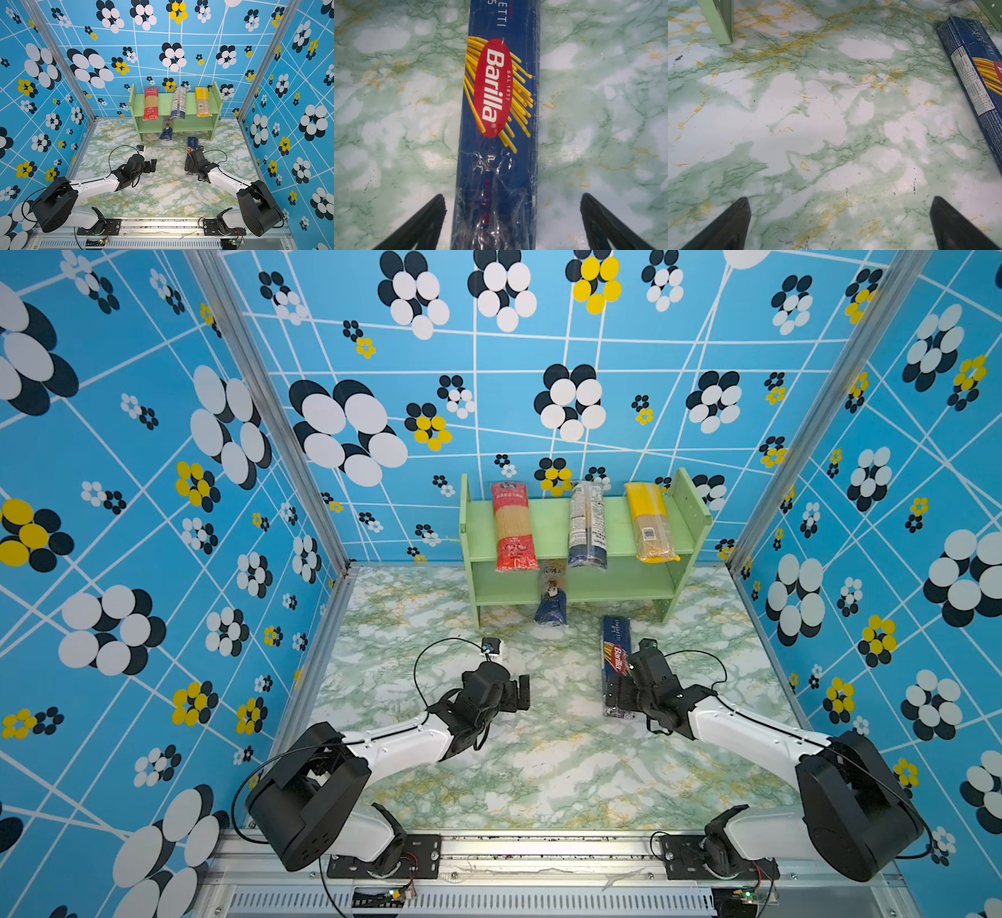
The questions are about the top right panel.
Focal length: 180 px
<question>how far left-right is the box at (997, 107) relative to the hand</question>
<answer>Right by 20.0 cm</answer>
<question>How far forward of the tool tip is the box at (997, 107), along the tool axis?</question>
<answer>14.0 cm</answer>
